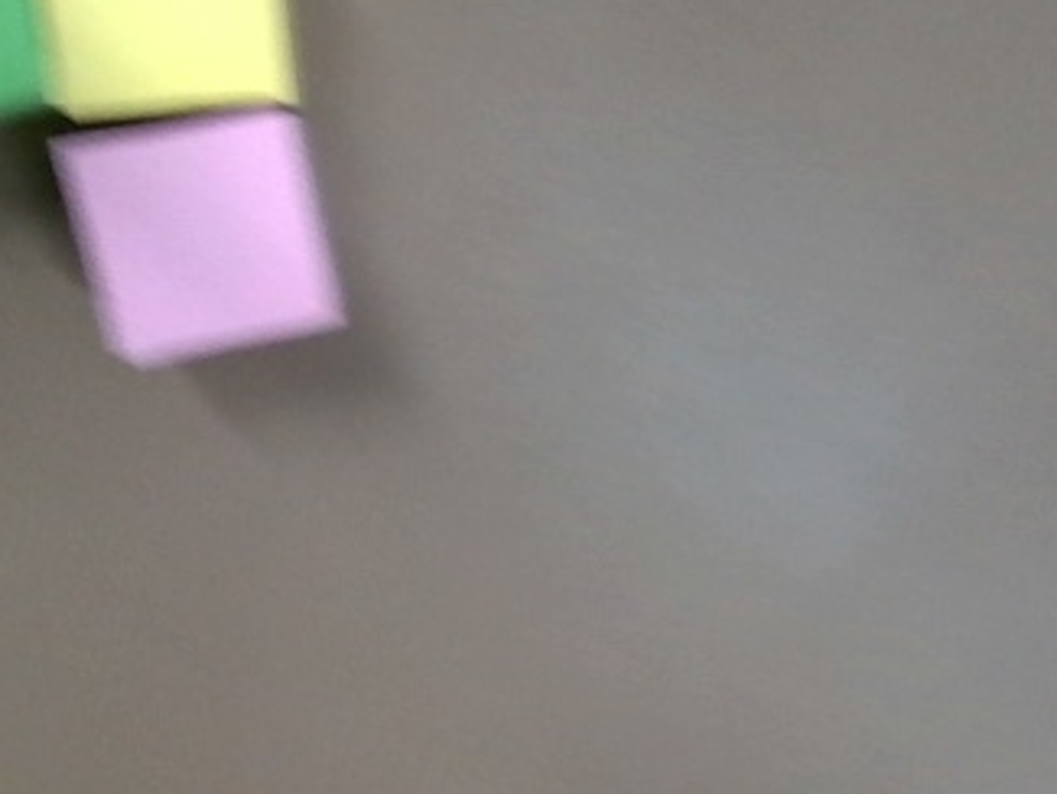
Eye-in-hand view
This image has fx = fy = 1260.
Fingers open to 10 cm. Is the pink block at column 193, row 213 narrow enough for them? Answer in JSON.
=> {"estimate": true}
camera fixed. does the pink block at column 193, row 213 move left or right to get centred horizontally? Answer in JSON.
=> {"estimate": "right"}
